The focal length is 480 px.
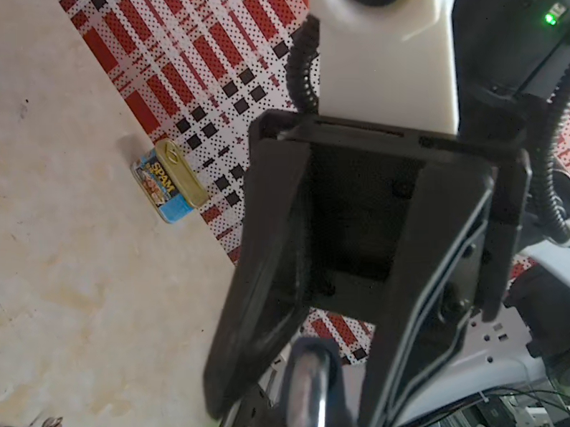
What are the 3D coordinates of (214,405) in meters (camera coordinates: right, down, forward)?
(-0.019, 0.049, 0.141)

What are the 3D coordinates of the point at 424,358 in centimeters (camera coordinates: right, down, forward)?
(4.4, 4.2, 15.6)

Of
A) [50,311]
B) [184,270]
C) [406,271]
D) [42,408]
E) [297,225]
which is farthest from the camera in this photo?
[184,270]

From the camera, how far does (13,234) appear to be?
1.514 ft

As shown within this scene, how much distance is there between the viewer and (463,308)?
0.165 m

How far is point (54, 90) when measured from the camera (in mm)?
600

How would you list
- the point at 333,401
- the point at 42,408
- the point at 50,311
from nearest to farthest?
the point at 333,401
the point at 42,408
the point at 50,311

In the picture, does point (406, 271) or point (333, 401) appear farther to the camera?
point (406, 271)

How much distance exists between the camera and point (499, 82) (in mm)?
207

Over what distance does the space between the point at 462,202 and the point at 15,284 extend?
16.51 inches

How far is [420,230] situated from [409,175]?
28 millimetres

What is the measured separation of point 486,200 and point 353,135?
4.9 centimetres

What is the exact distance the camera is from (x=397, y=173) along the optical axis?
0.161 meters

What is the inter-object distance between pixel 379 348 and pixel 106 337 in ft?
1.427

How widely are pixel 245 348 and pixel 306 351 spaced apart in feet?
0.151

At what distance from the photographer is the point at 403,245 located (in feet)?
0.441

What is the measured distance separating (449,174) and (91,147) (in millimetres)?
552

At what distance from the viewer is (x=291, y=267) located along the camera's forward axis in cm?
15.6

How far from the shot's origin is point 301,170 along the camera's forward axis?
0.158 metres

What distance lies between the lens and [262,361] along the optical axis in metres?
0.147

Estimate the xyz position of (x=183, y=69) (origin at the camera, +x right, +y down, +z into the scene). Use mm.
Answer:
(-159, -218, 764)

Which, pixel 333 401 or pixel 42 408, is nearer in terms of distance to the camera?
pixel 333 401

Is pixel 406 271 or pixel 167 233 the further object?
pixel 167 233
